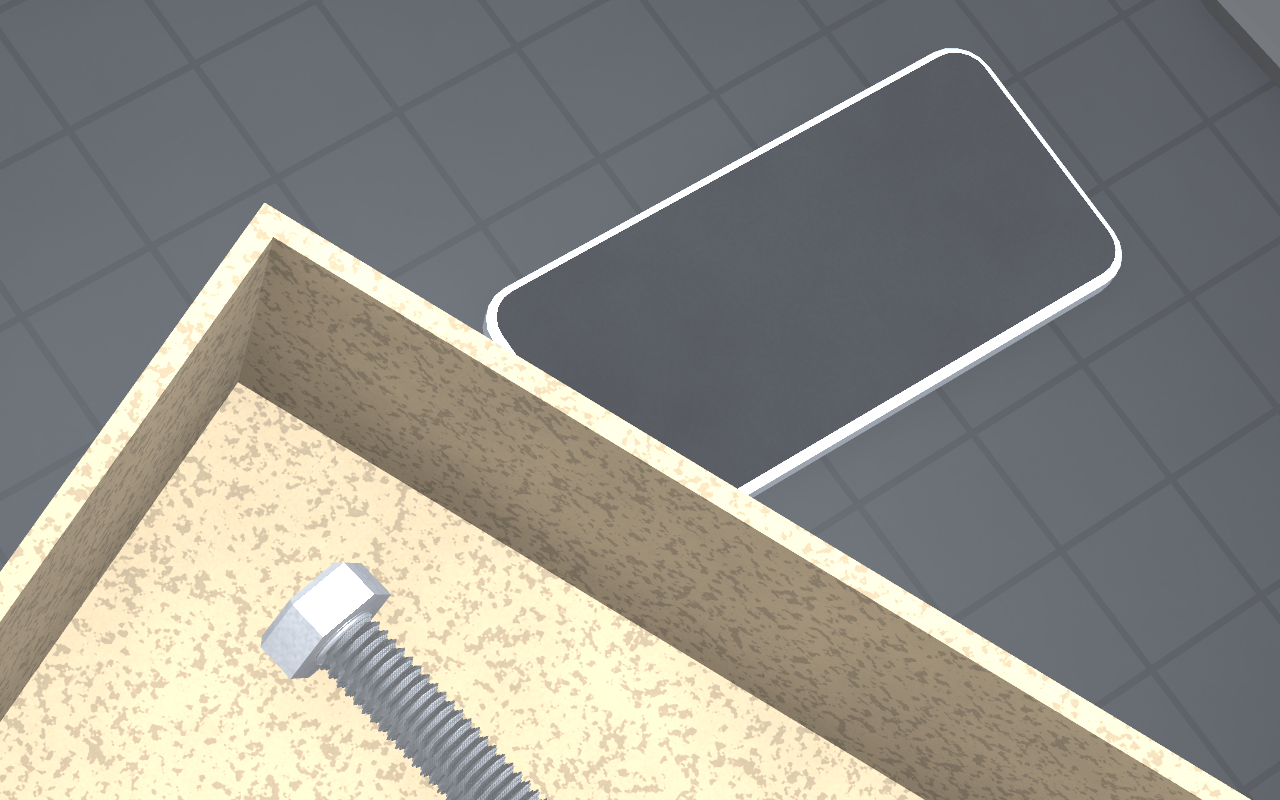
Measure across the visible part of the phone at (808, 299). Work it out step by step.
True size ≈ 6.9 cm
Edge pixels: (729, 165), (880, 421)
Apparent size = √((880 − 729)² + (421 − 165)²) = 297 px
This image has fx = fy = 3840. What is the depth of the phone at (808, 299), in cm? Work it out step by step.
Distance = focal length × true size / apparent size = 3840 × 6.9 / 297 = 89.2 cm
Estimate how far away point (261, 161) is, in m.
0.859
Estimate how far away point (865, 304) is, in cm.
86.5
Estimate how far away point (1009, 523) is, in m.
0.859
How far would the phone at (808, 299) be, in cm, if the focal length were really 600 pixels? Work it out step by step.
Distance = focal length × true size / apparent size = 600 × 6.9 / 297 = 13.9 cm
